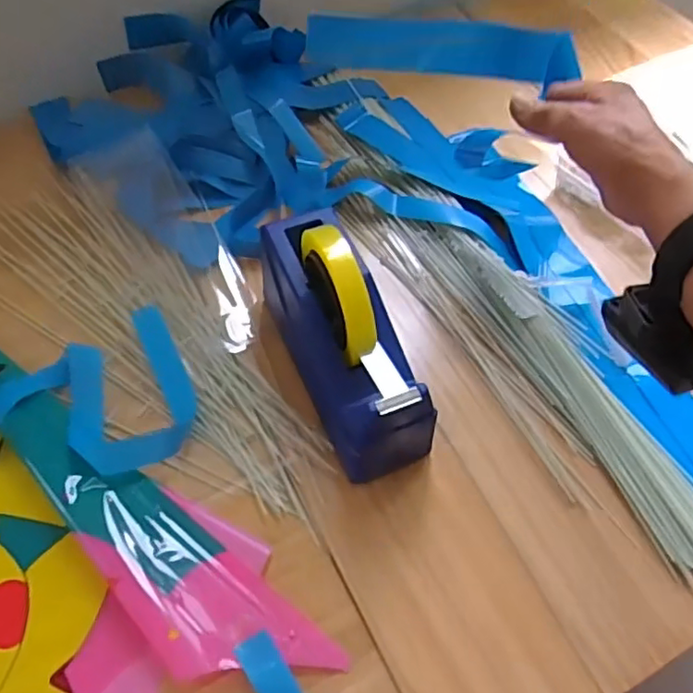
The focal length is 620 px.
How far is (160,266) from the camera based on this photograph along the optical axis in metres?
0.597

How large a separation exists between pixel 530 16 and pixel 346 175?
52.7 cm

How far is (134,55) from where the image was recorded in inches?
28.99

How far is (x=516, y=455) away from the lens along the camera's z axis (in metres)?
0.500

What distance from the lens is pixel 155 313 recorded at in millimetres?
554

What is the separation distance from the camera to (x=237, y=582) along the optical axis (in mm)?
435

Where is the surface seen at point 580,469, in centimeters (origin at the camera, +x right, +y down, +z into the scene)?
(18.6, 9.8, 49.6)

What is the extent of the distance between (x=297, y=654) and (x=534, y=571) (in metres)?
0.179

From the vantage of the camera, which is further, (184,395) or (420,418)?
(184,395)

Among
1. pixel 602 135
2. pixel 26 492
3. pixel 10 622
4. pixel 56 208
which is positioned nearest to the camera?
pixel 602 135

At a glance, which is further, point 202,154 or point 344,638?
point 202,154

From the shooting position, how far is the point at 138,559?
17.22 inches

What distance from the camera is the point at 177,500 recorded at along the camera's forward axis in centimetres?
46.8

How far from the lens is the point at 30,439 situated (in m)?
0.481

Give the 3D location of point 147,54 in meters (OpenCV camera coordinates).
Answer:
(-0.237, -0.348, 0.742)

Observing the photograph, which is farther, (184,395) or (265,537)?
(184,395)

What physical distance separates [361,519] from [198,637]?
140 millimetres

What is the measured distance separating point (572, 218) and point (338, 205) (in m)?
0.252

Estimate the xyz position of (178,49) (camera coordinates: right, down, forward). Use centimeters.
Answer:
(-20.3, -36.0, 75.6)

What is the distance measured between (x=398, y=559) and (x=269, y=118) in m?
0.476

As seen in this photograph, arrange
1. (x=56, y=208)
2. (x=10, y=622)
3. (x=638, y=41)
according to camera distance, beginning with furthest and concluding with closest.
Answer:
1. (x=638, y=41)
2. (x=56, y=208)
3. (x=10, y=622)

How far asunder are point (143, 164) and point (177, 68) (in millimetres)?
190

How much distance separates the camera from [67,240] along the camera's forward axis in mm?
612
